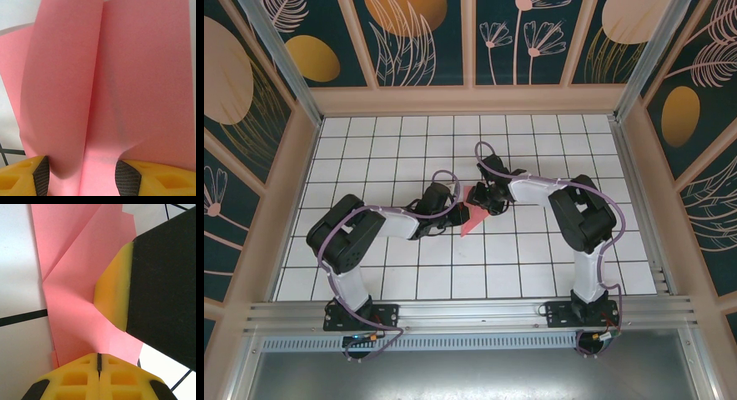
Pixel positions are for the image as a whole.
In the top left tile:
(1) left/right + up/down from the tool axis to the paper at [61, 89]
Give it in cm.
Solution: 1.2 cm left, 4.1 cm up
